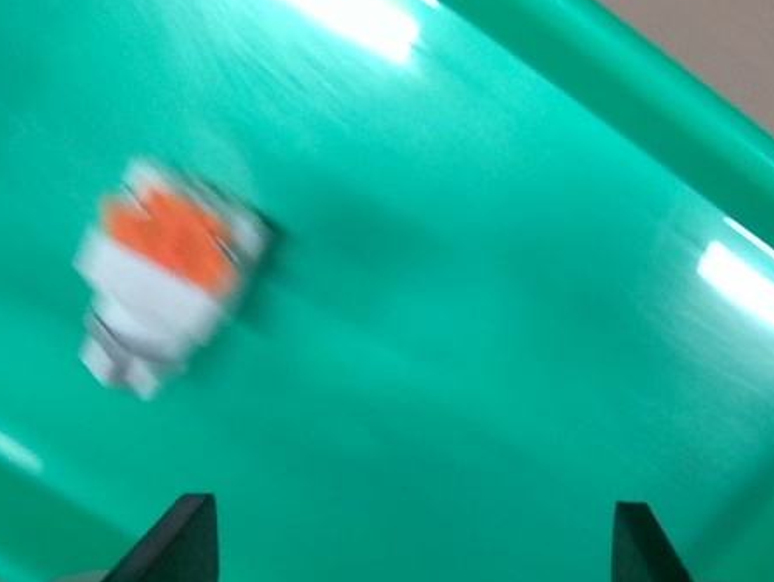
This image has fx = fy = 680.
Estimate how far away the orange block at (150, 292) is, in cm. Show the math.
True span: about 6.7 cm
Edges: (101, 382), (209, 186)
Apparent span = sqrt((209 - 101)^2 + (382 - 186)^2) = 224 px
Distance = focal length * true span / apparent span = 680 * 6.7 / 224 = 20.3 cm
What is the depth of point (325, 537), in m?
0.243
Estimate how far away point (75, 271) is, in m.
0.219
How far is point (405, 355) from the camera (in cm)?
22.4
